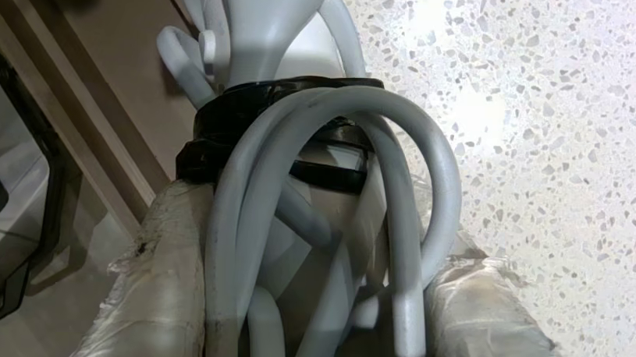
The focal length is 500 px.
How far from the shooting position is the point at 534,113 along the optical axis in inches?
9.39

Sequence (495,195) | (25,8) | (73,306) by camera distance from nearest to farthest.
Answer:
(495,195) → (25,8) → (73,306)

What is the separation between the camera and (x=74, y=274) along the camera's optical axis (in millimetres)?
977

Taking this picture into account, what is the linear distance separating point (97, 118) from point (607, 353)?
0.60 meters

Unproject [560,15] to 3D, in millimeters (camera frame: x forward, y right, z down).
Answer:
(237, 104, -70)

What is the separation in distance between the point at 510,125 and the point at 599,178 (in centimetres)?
4.9

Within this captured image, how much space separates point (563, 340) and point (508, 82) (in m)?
0.12

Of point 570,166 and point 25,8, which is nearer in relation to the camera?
point 570,166

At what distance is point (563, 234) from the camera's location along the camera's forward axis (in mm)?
244

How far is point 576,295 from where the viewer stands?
24.7cm

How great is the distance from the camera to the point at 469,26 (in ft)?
0.76

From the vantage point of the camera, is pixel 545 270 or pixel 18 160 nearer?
pixel 545 270

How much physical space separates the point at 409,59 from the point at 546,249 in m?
0.11

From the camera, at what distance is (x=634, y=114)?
0.801 feet

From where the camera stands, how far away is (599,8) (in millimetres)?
239

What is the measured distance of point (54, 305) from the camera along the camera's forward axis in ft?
3.20

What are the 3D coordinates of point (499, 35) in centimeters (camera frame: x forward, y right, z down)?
(23.4, 7.8, -6.2)

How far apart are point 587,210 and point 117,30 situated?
27.83 inches

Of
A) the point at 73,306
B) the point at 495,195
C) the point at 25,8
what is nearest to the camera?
the point at 495,195

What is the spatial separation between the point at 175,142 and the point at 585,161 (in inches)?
24.49

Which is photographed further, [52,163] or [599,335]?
[52,163]

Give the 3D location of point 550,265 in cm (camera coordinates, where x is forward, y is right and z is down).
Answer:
(24.4, 10.6, 4.1)

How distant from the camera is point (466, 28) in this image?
0.763 ft
